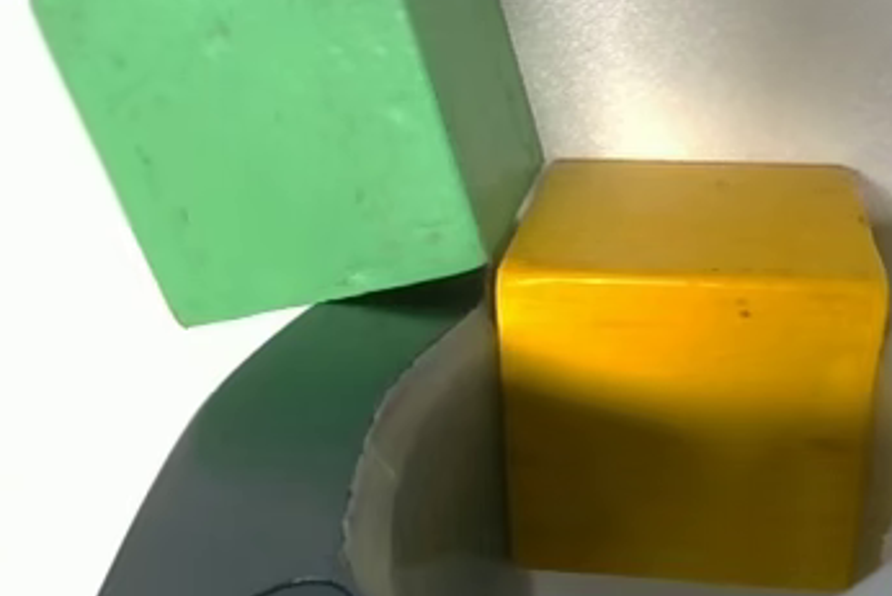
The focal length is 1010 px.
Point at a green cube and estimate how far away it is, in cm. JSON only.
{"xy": [292, 78], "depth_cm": 10.3}
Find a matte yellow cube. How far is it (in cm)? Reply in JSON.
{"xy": [687, 305], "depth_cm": 10.1}
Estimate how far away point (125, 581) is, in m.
0.078
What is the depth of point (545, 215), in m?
0.117
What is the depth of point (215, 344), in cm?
16.7
